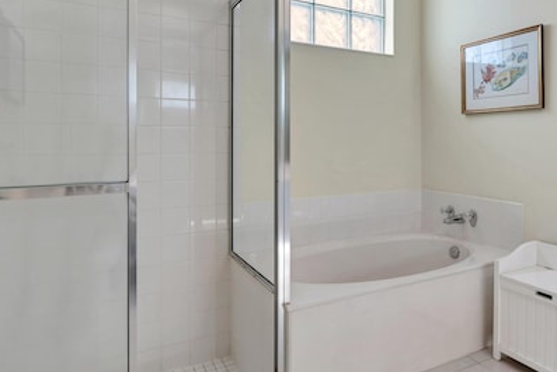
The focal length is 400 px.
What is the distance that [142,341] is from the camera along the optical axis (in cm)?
233

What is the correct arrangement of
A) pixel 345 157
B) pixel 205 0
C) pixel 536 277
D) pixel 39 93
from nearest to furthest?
pixel 39 93 → pixel 536 277 → pixel 205 0 → pixel 345 157

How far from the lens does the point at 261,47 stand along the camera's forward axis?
1.93m

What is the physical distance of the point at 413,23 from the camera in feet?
9.26

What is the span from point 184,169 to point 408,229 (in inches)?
66.0

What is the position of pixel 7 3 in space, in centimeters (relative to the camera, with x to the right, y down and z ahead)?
(-95, -66, 157)

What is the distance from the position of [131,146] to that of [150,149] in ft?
2.39

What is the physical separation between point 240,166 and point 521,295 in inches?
63.0

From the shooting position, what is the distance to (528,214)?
7.10ft

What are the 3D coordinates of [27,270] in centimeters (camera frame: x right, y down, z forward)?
(-89, 30, 166)

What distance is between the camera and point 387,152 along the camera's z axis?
2839 millimetres

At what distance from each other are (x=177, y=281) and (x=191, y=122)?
88 centimetres

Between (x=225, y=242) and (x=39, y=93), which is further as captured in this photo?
(x=225, y=242)

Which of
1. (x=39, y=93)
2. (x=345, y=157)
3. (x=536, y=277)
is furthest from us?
(x=345, y=157)

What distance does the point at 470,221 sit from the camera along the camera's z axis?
99.7 inches

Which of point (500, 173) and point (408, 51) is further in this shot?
point (408, 51)

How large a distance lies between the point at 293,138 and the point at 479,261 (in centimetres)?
132

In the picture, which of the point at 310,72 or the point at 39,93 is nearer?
the point at 39,93

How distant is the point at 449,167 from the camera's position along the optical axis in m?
2.70

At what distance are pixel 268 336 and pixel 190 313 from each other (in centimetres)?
69

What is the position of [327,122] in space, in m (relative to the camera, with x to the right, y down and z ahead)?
(0.34, -0.43, 2.62)

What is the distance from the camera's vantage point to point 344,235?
2731mm

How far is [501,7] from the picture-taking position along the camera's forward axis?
2.21 m
